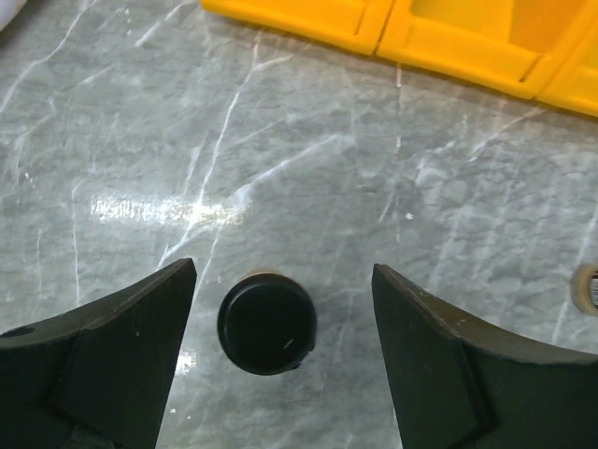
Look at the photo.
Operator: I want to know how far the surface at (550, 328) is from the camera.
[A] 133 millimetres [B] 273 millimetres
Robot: [B] 273 millimetres
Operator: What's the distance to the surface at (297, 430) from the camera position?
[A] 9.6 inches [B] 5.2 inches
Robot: [A] 9.6 inches
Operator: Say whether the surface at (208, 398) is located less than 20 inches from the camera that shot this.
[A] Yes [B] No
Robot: [A] Yes
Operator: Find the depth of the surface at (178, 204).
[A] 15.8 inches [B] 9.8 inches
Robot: [B] 9.8 inches
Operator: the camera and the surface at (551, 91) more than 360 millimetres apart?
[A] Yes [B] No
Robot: [B] No
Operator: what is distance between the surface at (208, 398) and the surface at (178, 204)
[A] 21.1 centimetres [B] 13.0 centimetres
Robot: [B] 13.0 centimetres
